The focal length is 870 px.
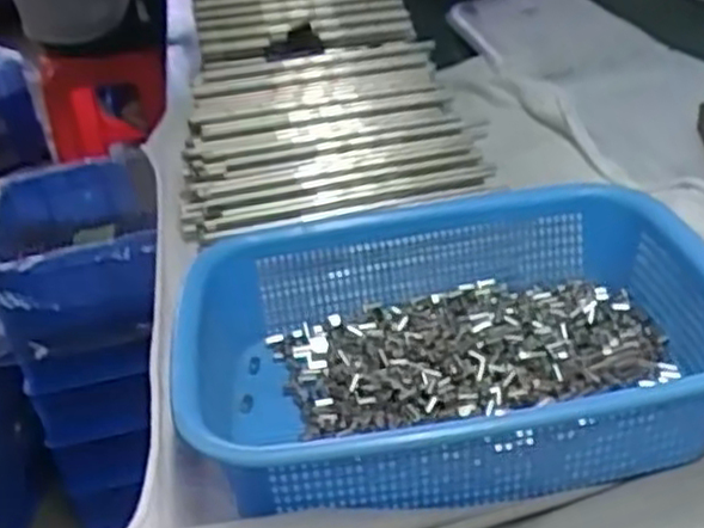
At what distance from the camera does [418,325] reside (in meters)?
0.520

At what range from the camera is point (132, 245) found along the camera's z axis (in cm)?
104.3

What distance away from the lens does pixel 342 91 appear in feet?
2.298

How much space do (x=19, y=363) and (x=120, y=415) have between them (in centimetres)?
14.9

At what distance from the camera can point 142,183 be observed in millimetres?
1180

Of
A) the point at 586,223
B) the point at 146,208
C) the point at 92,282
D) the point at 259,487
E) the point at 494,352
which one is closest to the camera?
the point at 259,487

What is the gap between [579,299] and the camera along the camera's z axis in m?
0.539

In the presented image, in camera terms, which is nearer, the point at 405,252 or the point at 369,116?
the point at 405,252

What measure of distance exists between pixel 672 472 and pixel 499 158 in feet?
0.998

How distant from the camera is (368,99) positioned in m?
0.698

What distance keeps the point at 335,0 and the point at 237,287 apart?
1.416ft

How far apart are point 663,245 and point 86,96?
133.5 centimetres

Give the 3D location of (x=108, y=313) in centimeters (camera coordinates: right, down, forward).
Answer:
(-30.0, 6.1, 108.5)

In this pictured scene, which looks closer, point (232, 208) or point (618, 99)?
point (232, 208)

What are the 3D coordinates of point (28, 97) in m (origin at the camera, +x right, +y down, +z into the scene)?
(-0.656, -0.338, 1.800)

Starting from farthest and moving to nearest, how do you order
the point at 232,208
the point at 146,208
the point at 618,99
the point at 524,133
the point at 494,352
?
the point at 146,208, the point at 618,99, the point at 524,133, the point at 232,208, the point at 494,352

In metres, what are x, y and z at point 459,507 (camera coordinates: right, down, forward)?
(0.051, 0.115, 0.409)

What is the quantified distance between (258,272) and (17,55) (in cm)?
134.9

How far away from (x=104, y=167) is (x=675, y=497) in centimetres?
93.6

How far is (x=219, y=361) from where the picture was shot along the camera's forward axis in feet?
1.717

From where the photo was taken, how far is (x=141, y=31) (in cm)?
140.9

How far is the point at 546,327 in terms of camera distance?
0.511m
